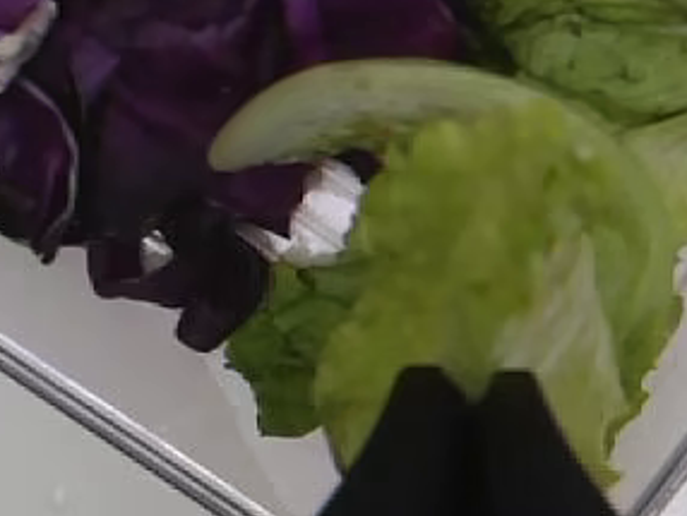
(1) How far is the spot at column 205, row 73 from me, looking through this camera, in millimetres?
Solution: 224 millimetres from the camera.
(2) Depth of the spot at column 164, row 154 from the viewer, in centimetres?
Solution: 23.4 centimetres.
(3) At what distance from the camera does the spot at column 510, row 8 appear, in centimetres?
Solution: It's about 21.4 centimetres away.
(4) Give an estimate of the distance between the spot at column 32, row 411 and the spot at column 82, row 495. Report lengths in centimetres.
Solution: Straight line: 2.1 centimetres.
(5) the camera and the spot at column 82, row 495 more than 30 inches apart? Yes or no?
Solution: no
